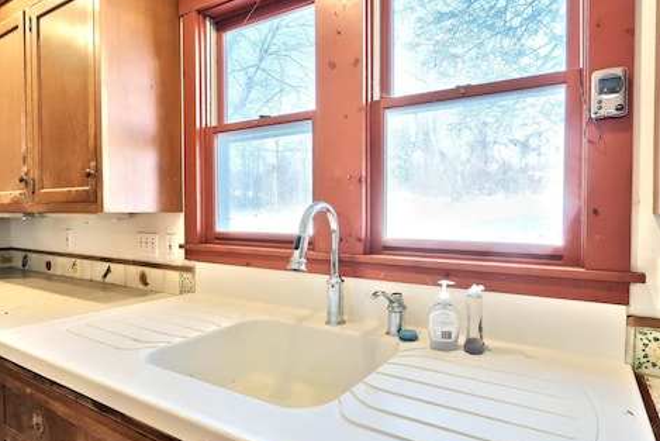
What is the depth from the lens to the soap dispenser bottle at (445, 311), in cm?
87.1
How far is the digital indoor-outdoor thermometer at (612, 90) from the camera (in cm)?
81.8
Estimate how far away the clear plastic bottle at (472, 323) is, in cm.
87.6
